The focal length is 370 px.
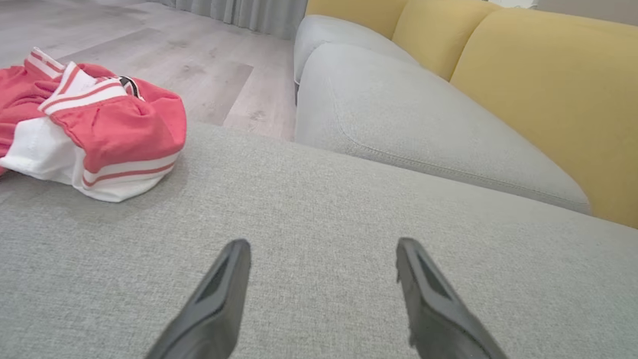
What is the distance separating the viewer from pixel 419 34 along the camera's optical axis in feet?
7.135

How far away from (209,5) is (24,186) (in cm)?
367.9

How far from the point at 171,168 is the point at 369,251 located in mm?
175

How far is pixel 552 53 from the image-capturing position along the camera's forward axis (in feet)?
3.472

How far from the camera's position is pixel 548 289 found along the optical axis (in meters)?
0.291

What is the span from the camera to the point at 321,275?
23.9 cm

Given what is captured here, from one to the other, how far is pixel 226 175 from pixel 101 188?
0.330ft

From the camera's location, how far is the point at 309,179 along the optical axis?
14.07 inches

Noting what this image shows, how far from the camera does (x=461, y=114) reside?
90.1 cm

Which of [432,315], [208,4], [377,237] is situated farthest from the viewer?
[208,4]

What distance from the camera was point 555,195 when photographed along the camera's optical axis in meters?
0.705

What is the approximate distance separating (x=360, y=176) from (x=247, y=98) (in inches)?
57.85

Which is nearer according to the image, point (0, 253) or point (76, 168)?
point (0, 253)

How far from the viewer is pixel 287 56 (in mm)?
2877

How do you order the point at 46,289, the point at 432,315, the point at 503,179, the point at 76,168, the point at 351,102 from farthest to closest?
the point at 351,102 > the point at 503,179 > the point at 76,168 > the point at 46,289 > the point at 432,315

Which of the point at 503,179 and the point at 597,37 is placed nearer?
the point at 503,179

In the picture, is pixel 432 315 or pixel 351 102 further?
pixel 351 102

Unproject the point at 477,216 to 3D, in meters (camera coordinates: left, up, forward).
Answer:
(-0.163, -0.038, 0.380)

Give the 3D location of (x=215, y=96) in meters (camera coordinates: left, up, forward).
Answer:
(0.450, 0.360, 1.690)

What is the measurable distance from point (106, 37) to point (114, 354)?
2.293 metres

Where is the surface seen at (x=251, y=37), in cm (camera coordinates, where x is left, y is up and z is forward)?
(54.3, 114.6, 317.7)

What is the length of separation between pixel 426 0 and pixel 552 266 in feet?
7.484

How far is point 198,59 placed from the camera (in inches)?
85.10
